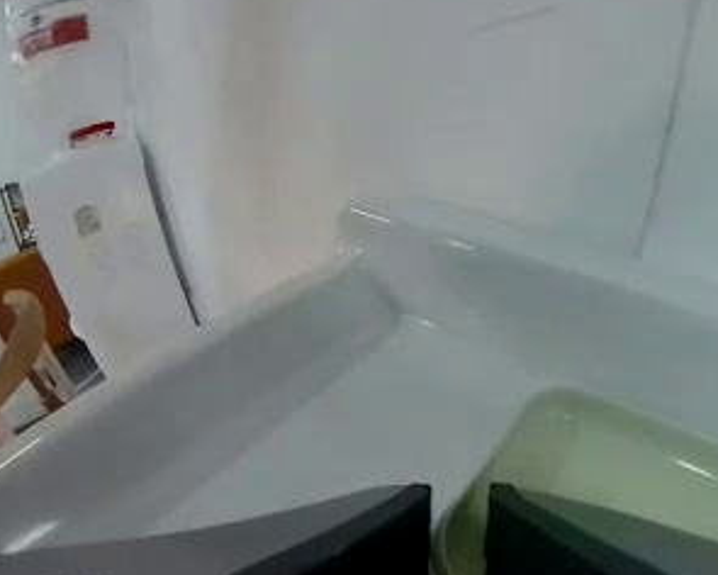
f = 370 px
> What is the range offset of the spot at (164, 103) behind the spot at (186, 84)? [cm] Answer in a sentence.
The distance from the camera to the spot at (164, 103) exceeds that to the spot at (186, 84) by 10.9 cm.
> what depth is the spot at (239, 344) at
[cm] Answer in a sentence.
From the look of it, the spot at (239, 344) is 17.0 cm from the camera.
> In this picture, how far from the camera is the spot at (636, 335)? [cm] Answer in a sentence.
From the viewpoint of this photo, the spot at (636, 335) is 11.2 cm away.
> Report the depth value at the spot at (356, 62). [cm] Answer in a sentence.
The estimated depth of the spot at (356, 62) from the camera is 21.3 cm.
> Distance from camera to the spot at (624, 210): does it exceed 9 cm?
yes
